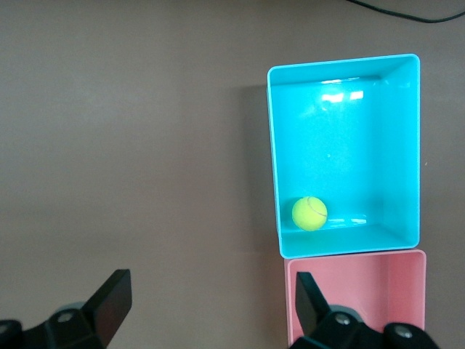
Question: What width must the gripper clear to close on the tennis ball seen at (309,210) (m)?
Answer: 0.064

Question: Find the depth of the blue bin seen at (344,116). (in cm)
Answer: 54.7

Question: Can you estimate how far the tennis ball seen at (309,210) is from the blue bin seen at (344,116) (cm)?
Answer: 19.7

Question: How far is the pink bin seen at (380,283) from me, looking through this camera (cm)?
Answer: 59.1

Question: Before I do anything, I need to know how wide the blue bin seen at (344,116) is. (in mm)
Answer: 249

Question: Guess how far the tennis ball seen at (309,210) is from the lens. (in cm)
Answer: 52.0

